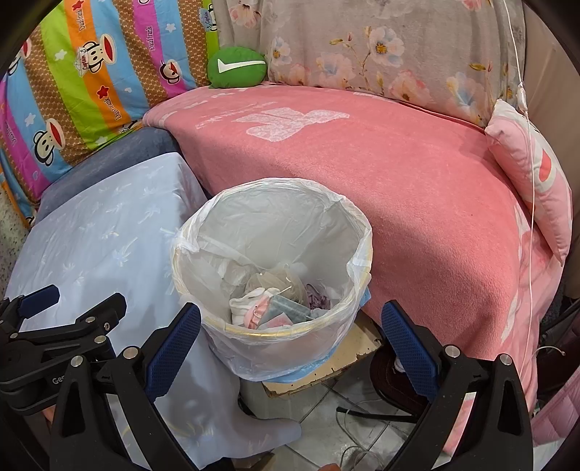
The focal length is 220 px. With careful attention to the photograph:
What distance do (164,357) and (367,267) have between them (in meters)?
0.209

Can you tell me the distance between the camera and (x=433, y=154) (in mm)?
365

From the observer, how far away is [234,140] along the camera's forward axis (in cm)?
43.5

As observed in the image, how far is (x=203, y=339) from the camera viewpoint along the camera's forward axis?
20.7cm

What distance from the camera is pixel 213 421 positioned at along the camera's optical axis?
0.147 metres

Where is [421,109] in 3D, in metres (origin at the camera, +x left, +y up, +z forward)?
(-0.489, 0.507, 0.634)

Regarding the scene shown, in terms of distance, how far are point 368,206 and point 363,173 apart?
0.216 feet

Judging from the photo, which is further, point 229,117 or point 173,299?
point 229,117

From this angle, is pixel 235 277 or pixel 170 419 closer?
pixel 170 419

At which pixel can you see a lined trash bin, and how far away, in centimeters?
(272, 275), 40.0 centimeters

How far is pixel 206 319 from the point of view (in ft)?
0.630

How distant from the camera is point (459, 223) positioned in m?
0.241

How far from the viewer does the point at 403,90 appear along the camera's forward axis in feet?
2.096

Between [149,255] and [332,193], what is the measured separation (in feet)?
0.904

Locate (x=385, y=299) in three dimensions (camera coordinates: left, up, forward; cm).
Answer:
(-15.1, -9.0, 33.4)

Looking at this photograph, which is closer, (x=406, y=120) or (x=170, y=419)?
(x=170, y=419)

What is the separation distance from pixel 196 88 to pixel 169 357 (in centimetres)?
140.4

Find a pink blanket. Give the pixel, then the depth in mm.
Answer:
(381, 174), 314 mm

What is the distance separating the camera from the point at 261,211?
14.81 inches
